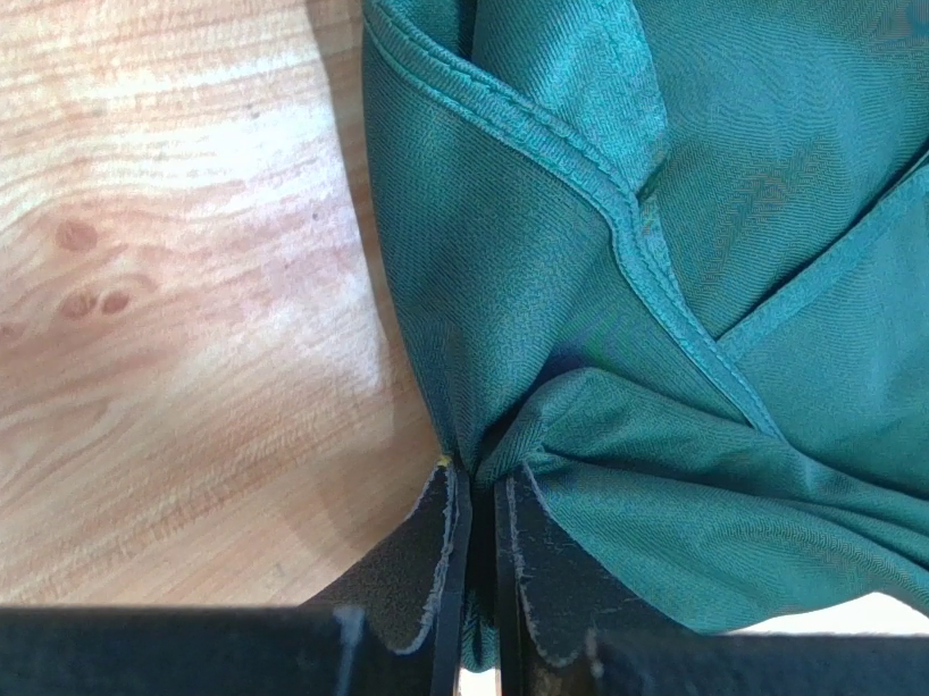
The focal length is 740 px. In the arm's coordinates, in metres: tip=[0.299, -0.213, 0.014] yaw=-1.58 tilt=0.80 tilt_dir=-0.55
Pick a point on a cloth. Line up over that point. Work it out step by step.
Cloth: pixel (727, 167)
Spot straight below the gripper: (468, 467)
Offset right in the picture ~ 0.063 m
Offset up in the picture ~ 0.063 m
Picture right, in the arm's axes = (cos(yaw), sin(yaw)) = (cos(-1.58), sin(-1.58)) = (-0.009, -1.000)
Picture up, in the arm's axes = (-sin(yaw), cos(yaw)) = (1.000, -0.009)
Move = offset right * picture right + offset up * picture up = 0.063 * (-0.009, -1.000) + 0.063 * (1.000, -0.009) = (0.062, -0.064) m
Goal = tip + move = (0.299, -0.213) + (0.062, -0.064) = (0.361, -0.277) m
Distance to move = sqrt(0.062**2 + (-0.064)**2) = 0.089 m
Lined up already (within 0.02 m)? 0.089 >= 0.02, so no
